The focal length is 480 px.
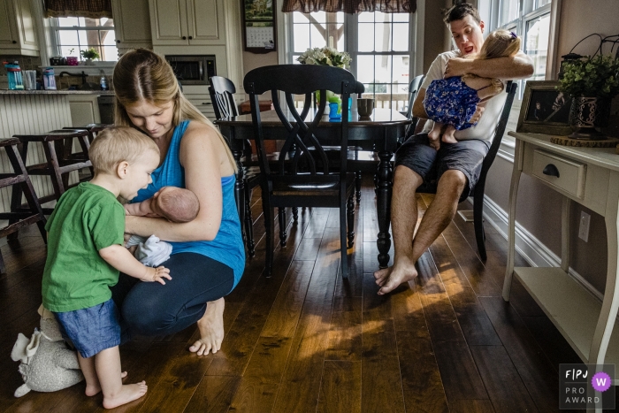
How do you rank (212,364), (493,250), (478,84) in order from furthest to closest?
(493,250), (478,84), (212,364)

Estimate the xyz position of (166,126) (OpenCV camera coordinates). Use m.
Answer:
(-0.45, -0.25, 1.52)

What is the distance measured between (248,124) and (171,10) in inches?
141

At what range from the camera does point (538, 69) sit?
2822 millimetres

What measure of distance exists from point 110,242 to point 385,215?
56.1 inches

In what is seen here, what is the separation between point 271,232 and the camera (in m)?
2.35

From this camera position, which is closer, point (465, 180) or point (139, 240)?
point (139, 240)

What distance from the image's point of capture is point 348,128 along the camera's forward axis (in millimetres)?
2303

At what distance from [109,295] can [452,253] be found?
6.22 ft

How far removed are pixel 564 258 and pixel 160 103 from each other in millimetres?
1702

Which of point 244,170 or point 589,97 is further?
point 244,170

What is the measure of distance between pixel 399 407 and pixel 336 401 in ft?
0.60

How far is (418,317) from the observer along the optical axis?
6.38 ft

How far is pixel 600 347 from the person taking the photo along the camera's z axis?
50.0 inches

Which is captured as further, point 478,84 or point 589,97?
point 478,84

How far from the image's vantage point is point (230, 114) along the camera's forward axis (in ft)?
12.0

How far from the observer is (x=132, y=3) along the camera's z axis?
5.46 meters

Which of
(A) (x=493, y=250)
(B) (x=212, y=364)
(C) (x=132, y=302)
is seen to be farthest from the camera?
(A) (x=493, y=250)

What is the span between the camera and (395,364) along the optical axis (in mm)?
1607

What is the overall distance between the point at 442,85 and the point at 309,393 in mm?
1504

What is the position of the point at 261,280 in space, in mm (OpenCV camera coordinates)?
(-239, 368, 2367)

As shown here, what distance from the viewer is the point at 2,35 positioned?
547 cm

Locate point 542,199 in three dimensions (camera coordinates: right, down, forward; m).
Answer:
(1.17, -0.04, 2.40)
